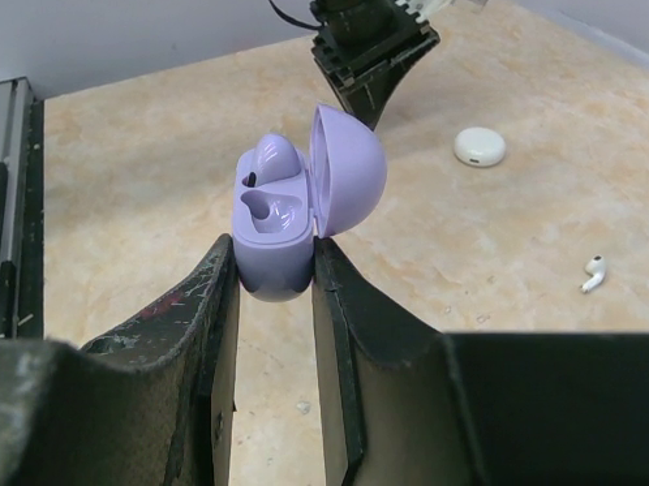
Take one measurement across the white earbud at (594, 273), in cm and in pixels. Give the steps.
Physical size: about 2.6 cm
Edge pixels: (592, 289), (597, 256)
Size in pixels = sqrt((597 - 592)^2 + (289 - 256)^2) = 33 px
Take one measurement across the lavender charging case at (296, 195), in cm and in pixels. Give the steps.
Physical size: about 4.7 cm
Edge pixels: (237, 265), (359, 122)
Size in pixels = sqrt((359 - 237)^2 + (265 - 122)^2) = 188 px
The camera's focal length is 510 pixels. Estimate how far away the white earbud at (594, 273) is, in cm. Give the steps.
Distance from the camera = focal length * physical size / size in pixels = 510 * 2.6 / 33 = 40.2 cm
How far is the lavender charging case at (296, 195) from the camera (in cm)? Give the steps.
Distance from the camera = focal length * physical size / size in pixels = 510 * 4.7 / 188 = 12.8 cm
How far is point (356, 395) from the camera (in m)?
0.065
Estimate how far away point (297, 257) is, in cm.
12.3
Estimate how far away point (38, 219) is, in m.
0.497
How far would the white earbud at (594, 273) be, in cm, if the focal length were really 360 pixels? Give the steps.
Distance from the camera = focal length * physical size / size in pixels = 360 * 2.6 / 33 = 28.4 cm
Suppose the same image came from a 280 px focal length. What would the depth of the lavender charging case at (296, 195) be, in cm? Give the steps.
Distance from the camera = focal length * physical size / size in pixels = 280 * 4.7 / 188 = 7.0 cm
